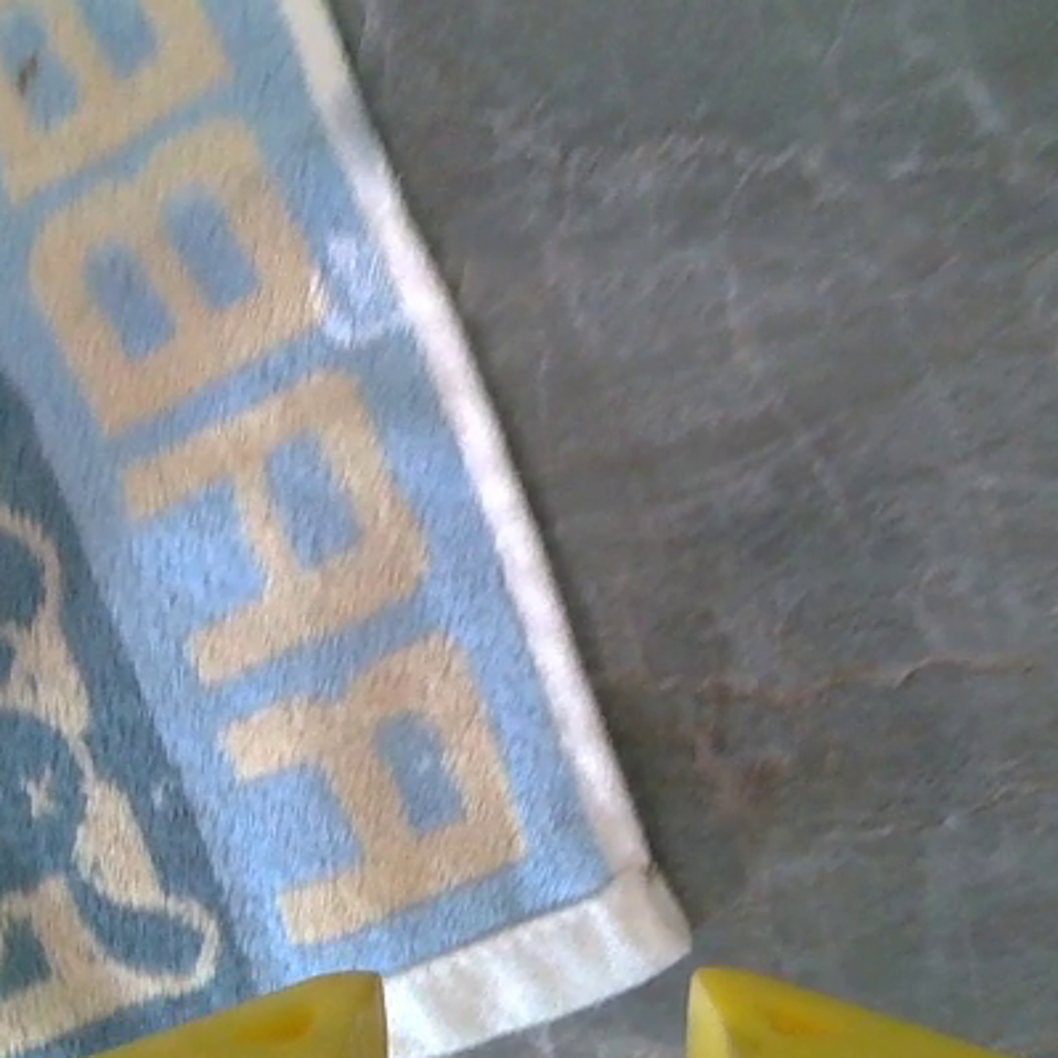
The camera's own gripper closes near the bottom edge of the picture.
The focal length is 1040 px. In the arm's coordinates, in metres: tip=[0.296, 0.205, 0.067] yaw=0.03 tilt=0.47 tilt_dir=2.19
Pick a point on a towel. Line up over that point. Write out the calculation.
Towel: at (131, 688)
Spot straight below the gripper: (639, 860)
Offset right in the image: about -0.079 m
Offset up in the image: about 0.021 m
Image right, in the arm's axes = (cos(yaw), sin(yaw)) = (cos(0.03), sin(0.03)) = (1.000, 0.030)
Image up, in the arm's axes = (-sin(yaw), cos(yaw)) = (-0.030, 1.000)
Move = offset right * image right + offset up * image up = -0.079 * (1.000, 0.030) + 0.021 * (-0.030, 1.000) = (-0.080, 0.019) m
New position = tip + move = (0.296, 0.205) + (-0.080, 0.019) = (0.216, 0.224) m
Length of the move = sqrt((-0.080)^2 + 0.019^2) = 0.082 m
Lined up before the move (within 0.02 m)? 0.082 >= 0.02, so no
